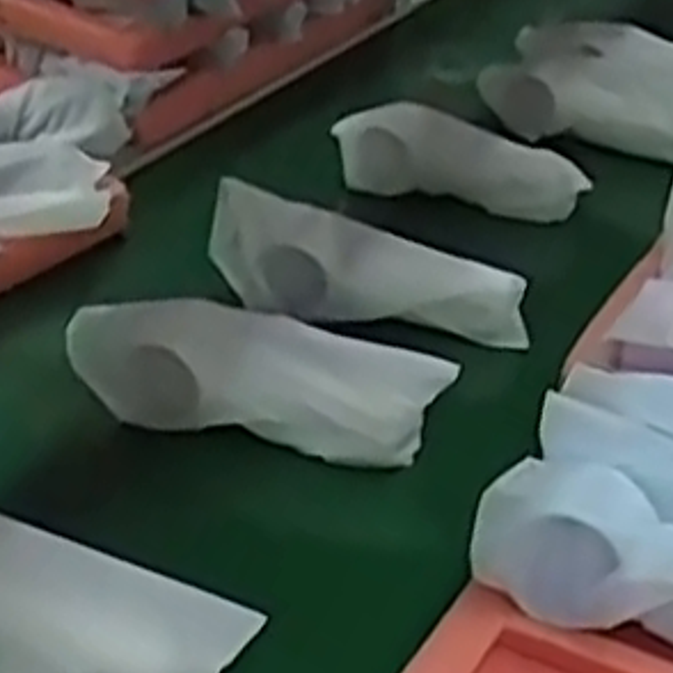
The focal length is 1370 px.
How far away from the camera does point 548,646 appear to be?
1.883 ft

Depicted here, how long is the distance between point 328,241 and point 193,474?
6.58 inches

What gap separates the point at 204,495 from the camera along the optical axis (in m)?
0.762

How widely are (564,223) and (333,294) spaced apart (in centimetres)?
23.7

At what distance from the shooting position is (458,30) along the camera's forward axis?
4.407ft

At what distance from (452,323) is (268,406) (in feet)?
0.555

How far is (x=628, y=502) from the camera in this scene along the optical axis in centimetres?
58.5

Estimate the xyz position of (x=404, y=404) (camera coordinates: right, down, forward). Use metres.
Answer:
(0.034, 0.034, 0.695)

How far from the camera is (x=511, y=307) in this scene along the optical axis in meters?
0.817

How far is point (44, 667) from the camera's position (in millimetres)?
535

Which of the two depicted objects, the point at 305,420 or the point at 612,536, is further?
the point at 305,420

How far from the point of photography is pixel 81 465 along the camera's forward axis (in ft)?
2.580

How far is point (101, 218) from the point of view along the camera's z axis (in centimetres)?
85.6

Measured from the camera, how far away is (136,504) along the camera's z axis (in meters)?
0.774

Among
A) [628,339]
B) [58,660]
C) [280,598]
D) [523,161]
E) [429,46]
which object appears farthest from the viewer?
[429,46]

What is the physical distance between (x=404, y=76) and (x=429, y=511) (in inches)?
29.88

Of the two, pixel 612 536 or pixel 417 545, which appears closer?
pixel 612 536

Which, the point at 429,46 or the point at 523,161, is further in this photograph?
the point at 429,46

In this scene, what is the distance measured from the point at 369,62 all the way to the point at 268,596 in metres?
0.744

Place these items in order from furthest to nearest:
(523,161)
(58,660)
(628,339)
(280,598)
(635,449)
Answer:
(523,161), (280,598), (628,339), (635,449), (58,660)

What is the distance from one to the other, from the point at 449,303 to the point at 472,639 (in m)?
0.274

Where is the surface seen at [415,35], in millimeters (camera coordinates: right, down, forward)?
(76, -291, 1340)

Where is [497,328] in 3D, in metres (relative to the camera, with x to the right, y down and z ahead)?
(0.096, -0.005, 0.823)
